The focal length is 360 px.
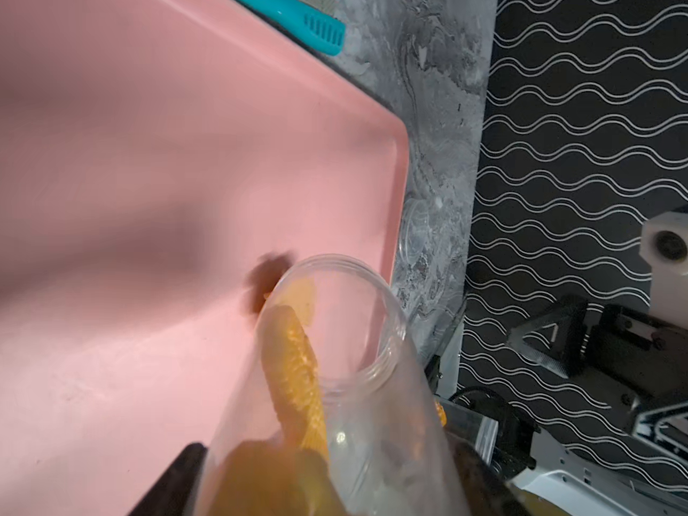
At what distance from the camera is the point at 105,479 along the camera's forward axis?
0.449 ft

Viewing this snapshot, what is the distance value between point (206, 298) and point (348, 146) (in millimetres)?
138

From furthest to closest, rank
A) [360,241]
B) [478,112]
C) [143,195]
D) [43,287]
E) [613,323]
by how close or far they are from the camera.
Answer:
1. [478,112]
2. [613,323]
3. [360,241]
4. [143,195]
5. [43,287]

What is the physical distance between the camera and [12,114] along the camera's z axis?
9.5 cm

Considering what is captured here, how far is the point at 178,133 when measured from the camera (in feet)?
0.453

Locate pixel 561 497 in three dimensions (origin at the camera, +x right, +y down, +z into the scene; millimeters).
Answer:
(255, 264, 428)

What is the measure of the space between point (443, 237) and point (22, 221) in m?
0.471

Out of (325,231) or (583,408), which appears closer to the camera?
(325,231)

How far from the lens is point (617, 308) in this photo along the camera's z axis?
316 millimetres

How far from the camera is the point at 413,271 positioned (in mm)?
428

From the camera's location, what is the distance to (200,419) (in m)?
0.174

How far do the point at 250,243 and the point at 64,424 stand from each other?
10.0 cm

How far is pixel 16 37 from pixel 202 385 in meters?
0.139

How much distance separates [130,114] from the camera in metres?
0.122

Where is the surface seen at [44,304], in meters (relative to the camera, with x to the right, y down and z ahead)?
(-0.095, 0.014, 0.109)

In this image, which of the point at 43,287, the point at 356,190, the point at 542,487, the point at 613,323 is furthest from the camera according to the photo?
the point at 542,487

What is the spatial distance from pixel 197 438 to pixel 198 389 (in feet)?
0.083

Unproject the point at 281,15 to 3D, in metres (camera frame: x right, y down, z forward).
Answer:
(-0.029, -0.104, 0.165)

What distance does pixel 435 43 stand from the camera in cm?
35.7

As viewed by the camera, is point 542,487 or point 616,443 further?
point 616,443

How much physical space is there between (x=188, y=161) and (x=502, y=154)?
0.620 meters

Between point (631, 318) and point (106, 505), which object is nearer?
point (106, 505)

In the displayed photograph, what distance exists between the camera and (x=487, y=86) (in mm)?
568
